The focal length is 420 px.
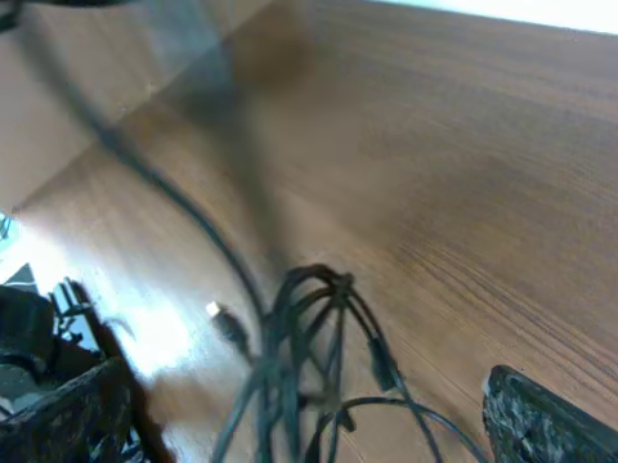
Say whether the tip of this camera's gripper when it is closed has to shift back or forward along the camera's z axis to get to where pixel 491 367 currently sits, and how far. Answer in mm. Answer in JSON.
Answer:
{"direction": "forward", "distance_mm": 270}

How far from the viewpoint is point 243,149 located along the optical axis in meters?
0.692

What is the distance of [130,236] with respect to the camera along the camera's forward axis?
666 millimetres

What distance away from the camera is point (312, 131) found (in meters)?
0.653

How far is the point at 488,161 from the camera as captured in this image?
19.50 inches

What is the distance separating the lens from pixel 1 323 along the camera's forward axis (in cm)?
38.6

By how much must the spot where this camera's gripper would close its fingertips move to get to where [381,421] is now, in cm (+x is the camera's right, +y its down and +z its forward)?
(6.4, 13.4, 27.6)

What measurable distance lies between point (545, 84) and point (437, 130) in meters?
0.147

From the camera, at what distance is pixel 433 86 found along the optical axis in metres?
0.610

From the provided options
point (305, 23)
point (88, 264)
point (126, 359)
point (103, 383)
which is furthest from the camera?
point (305, 23)

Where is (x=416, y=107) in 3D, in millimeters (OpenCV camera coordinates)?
(154, -178, 597)

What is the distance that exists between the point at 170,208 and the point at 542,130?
536 mm

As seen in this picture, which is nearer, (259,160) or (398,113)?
(398,113)

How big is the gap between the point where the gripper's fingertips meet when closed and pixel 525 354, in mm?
332

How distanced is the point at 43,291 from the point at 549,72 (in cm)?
81.1

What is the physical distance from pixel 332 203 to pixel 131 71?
0.604 meters

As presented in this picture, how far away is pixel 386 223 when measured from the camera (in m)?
0.497

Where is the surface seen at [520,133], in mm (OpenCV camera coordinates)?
(257, -120, 502)

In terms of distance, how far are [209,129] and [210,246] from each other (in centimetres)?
28.0

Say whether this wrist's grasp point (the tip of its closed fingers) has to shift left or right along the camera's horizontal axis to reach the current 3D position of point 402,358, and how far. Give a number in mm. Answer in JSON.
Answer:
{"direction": "right", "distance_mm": 89}

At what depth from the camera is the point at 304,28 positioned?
0.863 metres

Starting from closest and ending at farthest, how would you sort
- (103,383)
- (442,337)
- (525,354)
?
(103,383) < (525,354) < (442,337)

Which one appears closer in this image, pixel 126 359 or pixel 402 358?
pixel 402 358

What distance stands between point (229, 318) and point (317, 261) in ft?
0.408

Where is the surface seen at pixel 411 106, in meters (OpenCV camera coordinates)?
(0.148, -0.182, 0.603)

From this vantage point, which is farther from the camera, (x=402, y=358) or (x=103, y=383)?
(x=402, y=358)

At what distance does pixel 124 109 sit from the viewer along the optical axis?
0.907 meters
